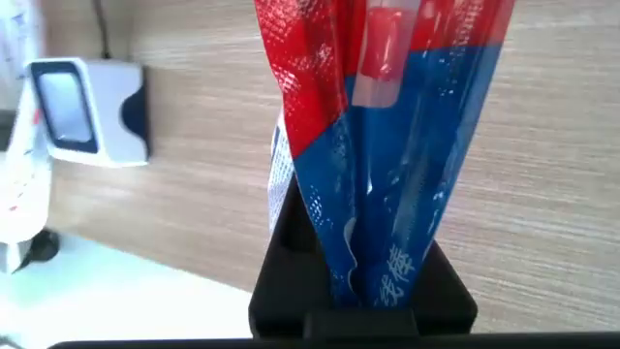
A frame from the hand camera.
> which is deeper the point at column 300, row 274 or the point at column 214, row 20
[A] the point at column 214, row 20 [B] the point at column 300, row 274
A
> So is the point at column 191, row 230 further from the camera than 20 cm, would you say?
[A] No [B] Yes
B
> Using depth, how far is the point at column 300, row 274 from the point at column 578, row 137?
[A] 51.8 cm [B] 23.8 cm
B
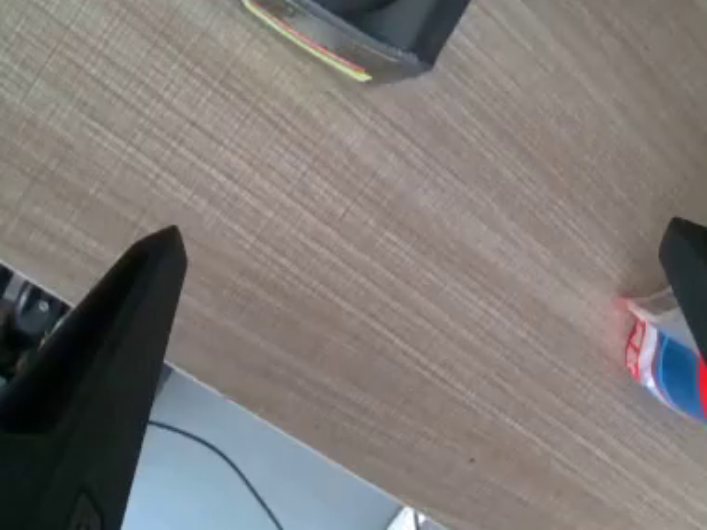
> So is the point at column 449, row 462 further from the camera than 10 cm, would you say?
[A] Yes [B] No
A
> Using depth, how far is the point at column 484, row 183 from the point at column 538, row 237?
[A] 2.4 cm [B] 3.6 cm [C] 5.4 cm [D] 8.1 cm
B
